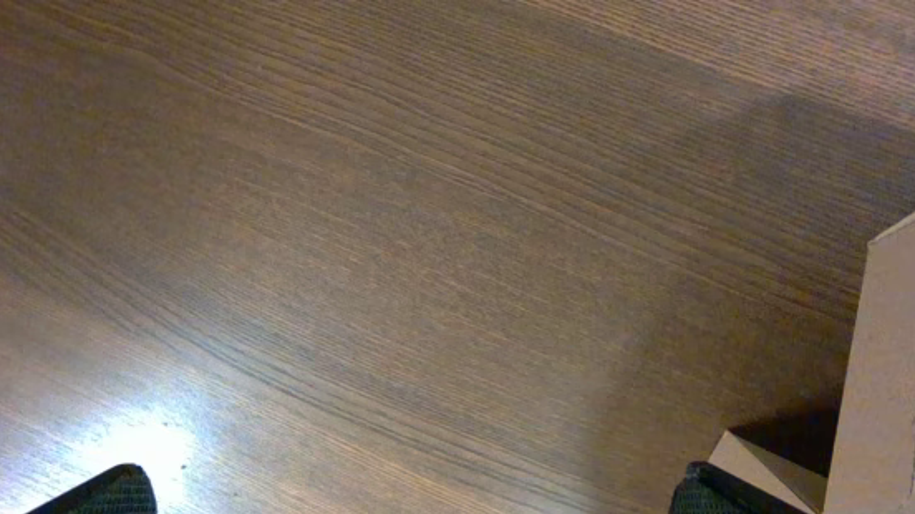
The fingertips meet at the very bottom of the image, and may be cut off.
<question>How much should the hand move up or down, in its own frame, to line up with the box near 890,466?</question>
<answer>2.4 inches down</answer>
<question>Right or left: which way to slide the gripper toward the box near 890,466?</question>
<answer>right</answer>
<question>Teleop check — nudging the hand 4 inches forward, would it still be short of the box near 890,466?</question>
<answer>nope</answer>
